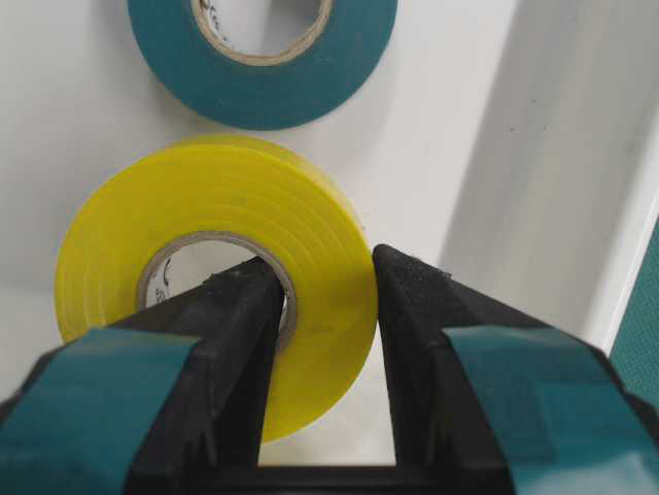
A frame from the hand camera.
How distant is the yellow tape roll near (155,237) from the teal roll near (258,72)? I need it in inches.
approx 2.8in
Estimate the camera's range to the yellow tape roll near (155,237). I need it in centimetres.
I'd estimate 12.2cm.
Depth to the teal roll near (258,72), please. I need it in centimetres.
Looks like 17.7cm.
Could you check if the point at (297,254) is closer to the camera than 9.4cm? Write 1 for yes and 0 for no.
0
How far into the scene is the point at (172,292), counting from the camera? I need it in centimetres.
The depth is 14.0cm.
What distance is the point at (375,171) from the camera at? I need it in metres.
Depth: 0.200m.
